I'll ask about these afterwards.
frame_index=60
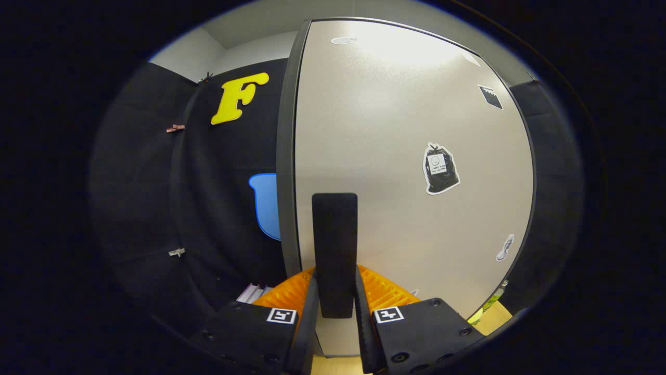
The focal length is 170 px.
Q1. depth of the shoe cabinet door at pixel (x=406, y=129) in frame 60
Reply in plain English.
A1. 0.135 m.

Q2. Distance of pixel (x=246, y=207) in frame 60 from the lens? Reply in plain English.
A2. Estimated at 0.637 m.

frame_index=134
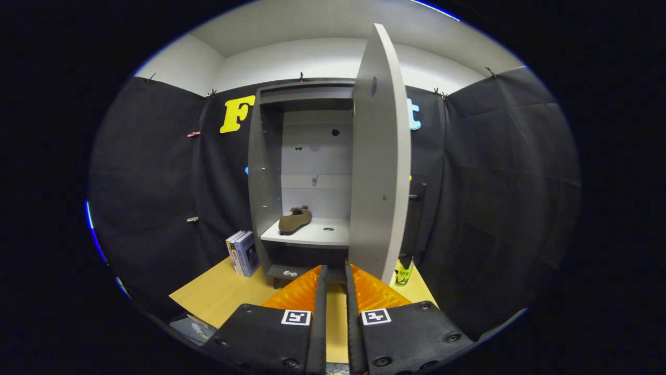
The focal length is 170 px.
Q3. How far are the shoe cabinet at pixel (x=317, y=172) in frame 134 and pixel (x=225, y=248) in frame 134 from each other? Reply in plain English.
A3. roughly 0.939 m

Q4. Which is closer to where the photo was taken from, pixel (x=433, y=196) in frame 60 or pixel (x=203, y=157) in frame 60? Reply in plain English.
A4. pixel (x=433, y=196) in frame 60

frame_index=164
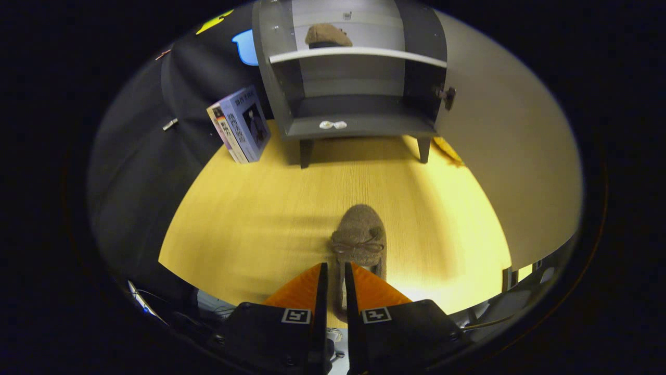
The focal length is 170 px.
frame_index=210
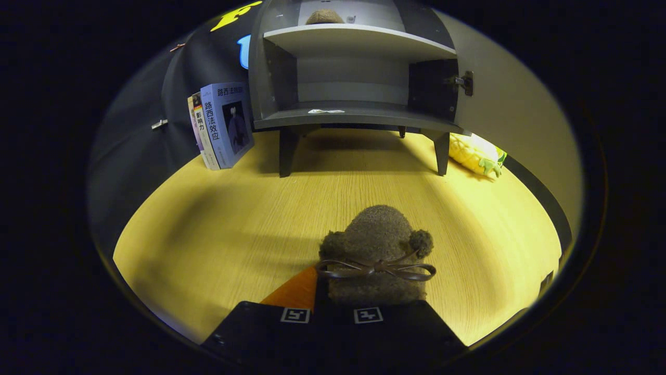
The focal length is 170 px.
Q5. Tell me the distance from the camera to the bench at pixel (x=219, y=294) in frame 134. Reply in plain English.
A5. Around 0.488 m.

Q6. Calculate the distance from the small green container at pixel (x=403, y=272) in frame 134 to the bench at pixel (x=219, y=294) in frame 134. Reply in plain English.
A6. It's about 0.844 m.

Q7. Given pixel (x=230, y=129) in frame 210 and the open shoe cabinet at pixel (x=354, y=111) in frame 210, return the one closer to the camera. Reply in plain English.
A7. The open shoe cabinet at pixel (x=354, y=111) in frame 210 is in front.

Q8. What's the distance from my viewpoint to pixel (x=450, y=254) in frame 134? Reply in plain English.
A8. It's roughly 0.924 m from the lens.

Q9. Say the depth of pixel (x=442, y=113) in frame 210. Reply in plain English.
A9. The camera is 0.274 m from pixel (x=442, y=113) in frame 210.

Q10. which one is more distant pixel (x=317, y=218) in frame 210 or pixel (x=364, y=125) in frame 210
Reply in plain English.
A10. Pixel (x=364, y=125) in frame 210.

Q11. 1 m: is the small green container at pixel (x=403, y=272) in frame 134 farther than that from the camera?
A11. Nope

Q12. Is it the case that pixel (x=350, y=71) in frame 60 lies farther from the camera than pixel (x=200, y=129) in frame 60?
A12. Nope

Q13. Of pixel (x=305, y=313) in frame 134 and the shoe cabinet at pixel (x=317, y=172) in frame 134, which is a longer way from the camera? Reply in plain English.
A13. I think the shoe cabinet at pixel (x=317, y=172) in frame 134.

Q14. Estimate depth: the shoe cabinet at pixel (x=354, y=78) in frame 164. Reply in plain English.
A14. Close to 0.440 m.

